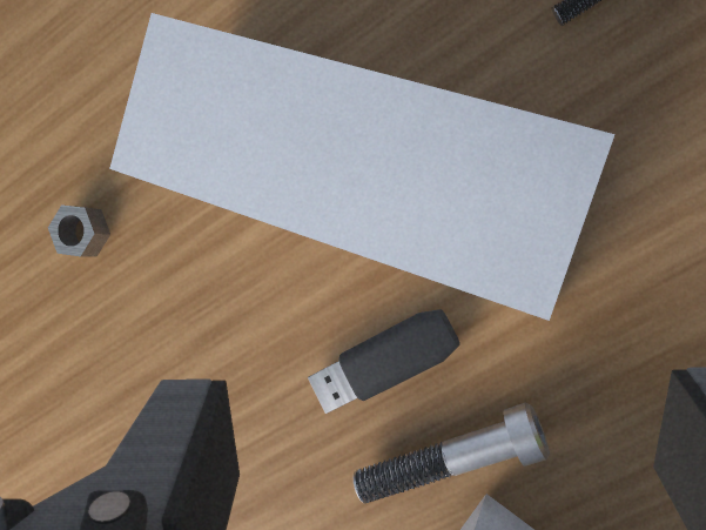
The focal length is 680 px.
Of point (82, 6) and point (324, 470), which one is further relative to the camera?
point (82, 6)

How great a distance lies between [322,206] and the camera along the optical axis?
0.166 meters

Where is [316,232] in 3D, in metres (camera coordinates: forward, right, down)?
(0.166, -0.009, -0.008)

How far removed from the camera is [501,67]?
18.8cm

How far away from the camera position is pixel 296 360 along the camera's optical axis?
20.8cm

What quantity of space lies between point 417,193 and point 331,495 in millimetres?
101

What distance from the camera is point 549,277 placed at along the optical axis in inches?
5.90

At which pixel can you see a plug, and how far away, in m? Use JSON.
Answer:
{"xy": [385, 360], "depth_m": 0.189}

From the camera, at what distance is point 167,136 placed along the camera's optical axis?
0.178 meters

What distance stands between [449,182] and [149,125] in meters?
0.082

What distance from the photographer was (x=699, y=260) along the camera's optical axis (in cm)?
17.4

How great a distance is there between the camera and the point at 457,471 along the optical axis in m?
0.182

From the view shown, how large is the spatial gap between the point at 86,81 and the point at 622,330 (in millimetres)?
187

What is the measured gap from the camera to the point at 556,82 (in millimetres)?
184

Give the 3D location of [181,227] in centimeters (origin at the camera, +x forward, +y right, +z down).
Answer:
(22.0, -5.6, -1.2)

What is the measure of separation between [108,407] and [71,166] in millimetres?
83

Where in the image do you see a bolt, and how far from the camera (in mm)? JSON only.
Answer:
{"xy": [457, 456], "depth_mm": 181}

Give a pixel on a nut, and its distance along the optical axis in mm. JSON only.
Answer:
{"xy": [67, 229], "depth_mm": 228}

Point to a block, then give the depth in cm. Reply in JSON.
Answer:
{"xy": [363, 161], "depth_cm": 16.2}
